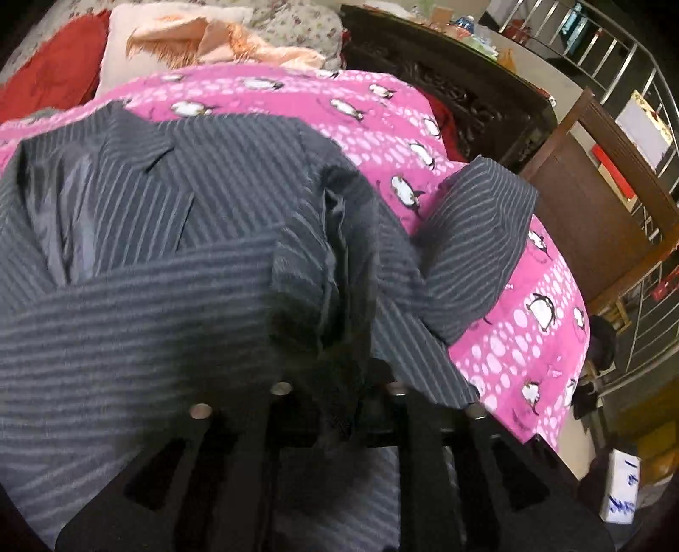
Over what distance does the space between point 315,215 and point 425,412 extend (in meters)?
0.135

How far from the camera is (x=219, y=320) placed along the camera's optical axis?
13.5 cm

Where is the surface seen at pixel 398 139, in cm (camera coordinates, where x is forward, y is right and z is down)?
(32.8, 8.7, -19.6)

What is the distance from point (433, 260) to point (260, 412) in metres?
0.172

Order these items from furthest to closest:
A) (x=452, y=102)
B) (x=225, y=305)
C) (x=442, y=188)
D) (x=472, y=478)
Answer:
(x=452, y=102), (x=442, y=188), (x=225, y=305), (x=472, y=478)

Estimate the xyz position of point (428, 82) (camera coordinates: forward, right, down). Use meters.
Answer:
(0.665, 0.311, -0.661)

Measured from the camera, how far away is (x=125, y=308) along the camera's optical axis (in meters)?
0.114

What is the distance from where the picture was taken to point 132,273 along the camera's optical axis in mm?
125

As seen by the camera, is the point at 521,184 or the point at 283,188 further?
the point at 521,184

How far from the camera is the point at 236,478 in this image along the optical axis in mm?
44

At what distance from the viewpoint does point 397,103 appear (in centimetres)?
43.7

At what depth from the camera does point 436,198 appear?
0.317 metres

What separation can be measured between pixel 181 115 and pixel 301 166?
14.9 centimetres

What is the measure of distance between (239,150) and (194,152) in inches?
1.42

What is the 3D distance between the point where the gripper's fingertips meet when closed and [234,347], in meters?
0.056

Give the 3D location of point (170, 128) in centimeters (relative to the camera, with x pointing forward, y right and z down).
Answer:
(15.6, -13.6, -12.2)

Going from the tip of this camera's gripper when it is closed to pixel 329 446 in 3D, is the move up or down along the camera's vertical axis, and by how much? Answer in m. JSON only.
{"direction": "down", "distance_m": 0.053}

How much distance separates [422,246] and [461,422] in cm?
17.0

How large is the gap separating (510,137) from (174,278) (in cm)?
82.3

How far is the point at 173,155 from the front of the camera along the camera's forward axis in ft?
0.492

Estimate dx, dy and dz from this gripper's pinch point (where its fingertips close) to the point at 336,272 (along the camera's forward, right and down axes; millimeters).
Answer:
(21, 0, -38)

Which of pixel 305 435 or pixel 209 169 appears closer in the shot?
pixel 305 435

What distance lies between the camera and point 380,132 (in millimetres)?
313

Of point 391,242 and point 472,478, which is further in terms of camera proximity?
point 391,242

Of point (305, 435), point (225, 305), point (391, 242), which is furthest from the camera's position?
point (391, 242)

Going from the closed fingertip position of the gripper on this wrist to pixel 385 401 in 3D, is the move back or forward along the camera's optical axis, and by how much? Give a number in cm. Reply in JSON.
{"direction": "back", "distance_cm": 4.8}

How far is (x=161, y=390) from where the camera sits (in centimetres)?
10.4
